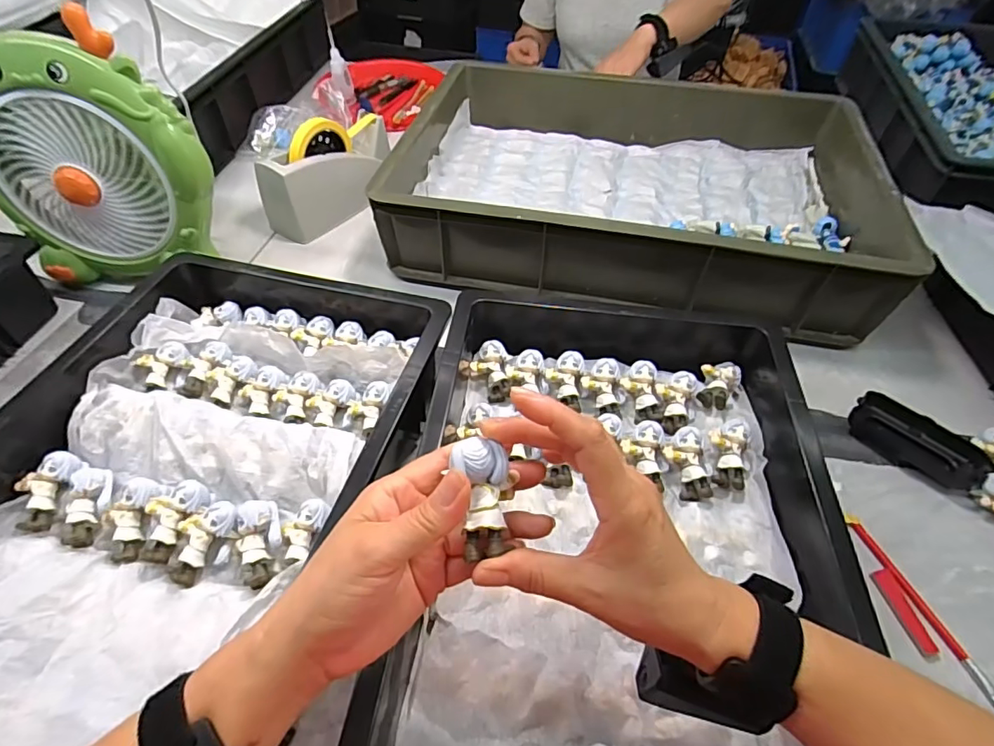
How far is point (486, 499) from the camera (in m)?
0.261
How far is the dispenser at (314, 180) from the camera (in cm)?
72.6
